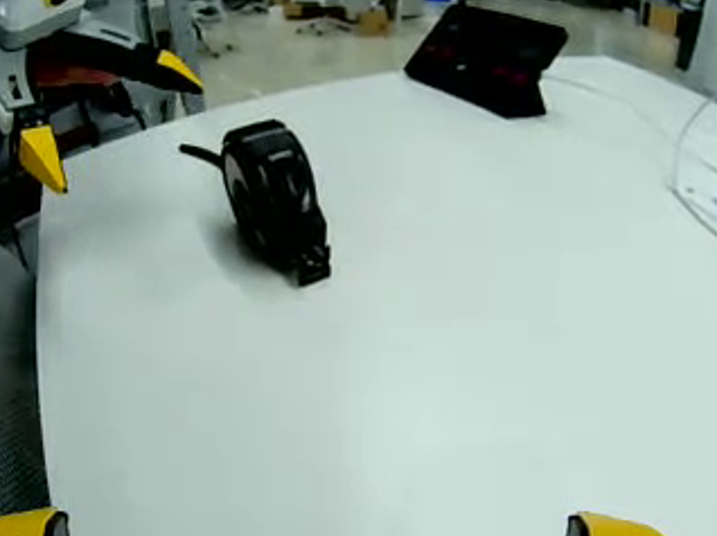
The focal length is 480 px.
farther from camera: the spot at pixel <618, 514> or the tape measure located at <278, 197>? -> tape measure located at <278, 197>
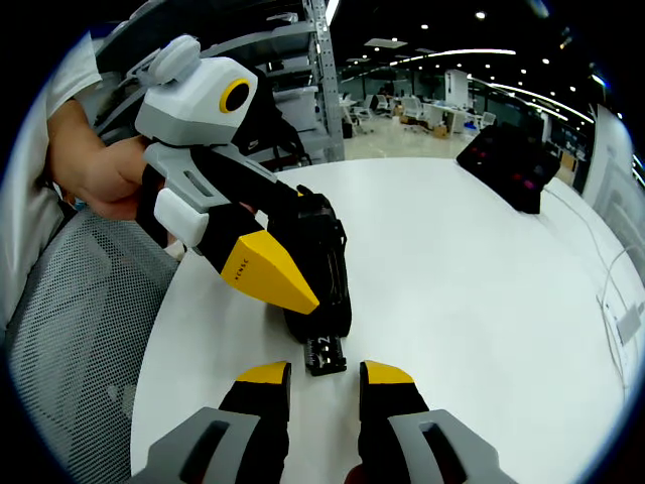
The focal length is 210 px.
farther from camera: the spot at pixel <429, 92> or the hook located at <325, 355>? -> spot at pixel <429, 92>
